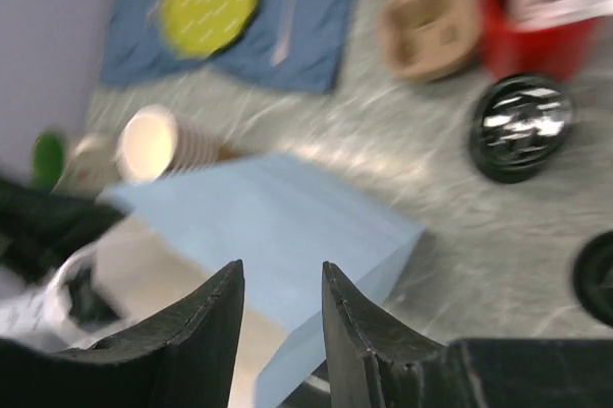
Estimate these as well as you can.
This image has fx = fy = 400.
In a mirror-image copy of this picture, where would the brown cup carrier be relative to the black lid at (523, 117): left or right? right
If a laser dot intended for the black lid fell on the brown cup carrier, would the dot be off to the right or left of where it should be? left
Suppose the wrist-camera picture is spun 180 degrees. Of the brown cup carrier or the black lid, which ends up closer to the image's bottom? the brown cup carrier
